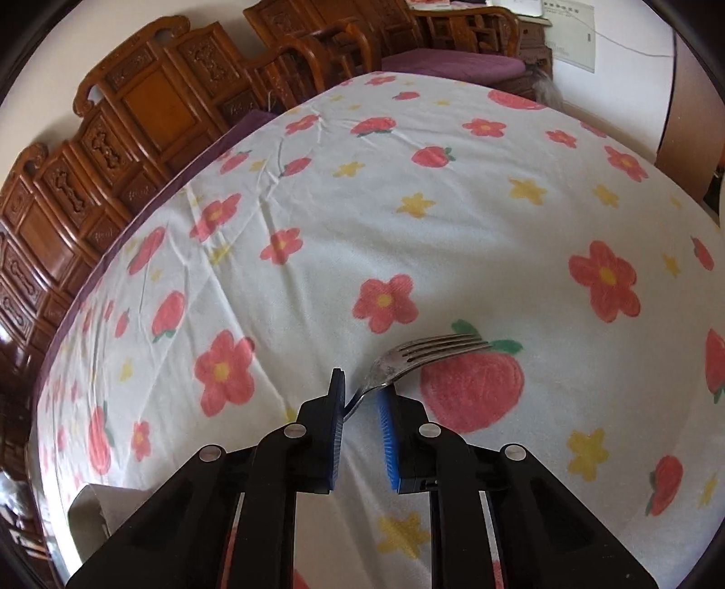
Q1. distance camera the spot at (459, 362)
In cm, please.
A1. 12.4 cm.

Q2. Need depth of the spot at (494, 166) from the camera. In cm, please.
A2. 18.0 cm.

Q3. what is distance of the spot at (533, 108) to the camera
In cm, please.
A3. 21.6 cm.

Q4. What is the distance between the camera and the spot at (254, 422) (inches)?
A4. 5.4 in.

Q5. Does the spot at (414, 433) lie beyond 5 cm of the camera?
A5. Yes.

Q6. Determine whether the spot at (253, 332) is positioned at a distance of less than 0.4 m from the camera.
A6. Yes.

